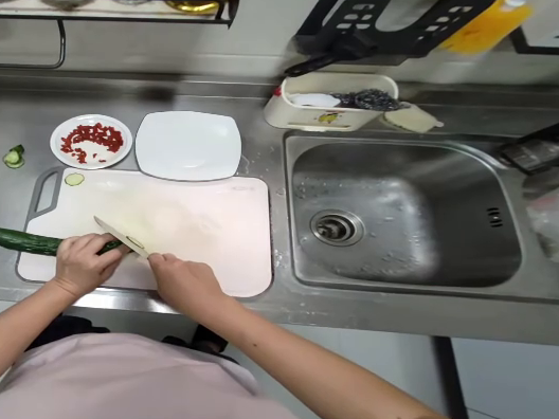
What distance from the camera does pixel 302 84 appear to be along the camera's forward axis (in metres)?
0.698

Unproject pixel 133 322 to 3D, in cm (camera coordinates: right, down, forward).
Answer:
(-43.2, 49.4, 101.6)

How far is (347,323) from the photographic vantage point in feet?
1.984

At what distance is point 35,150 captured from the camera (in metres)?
0.495

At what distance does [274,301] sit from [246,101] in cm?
47.5

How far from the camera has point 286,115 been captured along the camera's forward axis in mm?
667

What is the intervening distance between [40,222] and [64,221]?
40 mm

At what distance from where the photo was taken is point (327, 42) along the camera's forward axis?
0.539 m

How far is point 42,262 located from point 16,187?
0.599 feet

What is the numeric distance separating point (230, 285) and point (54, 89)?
1.944 feet

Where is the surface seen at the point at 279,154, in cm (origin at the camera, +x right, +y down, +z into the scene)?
(-0.4, -13.1, 67.7)

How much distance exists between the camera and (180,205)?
0.553m

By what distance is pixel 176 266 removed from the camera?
404 mm

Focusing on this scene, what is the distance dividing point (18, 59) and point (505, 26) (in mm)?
709

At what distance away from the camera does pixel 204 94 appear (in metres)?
0.665

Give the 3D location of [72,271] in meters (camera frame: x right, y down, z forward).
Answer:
(-0.257, 0.113, 0.392)

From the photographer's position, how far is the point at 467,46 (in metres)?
0.623
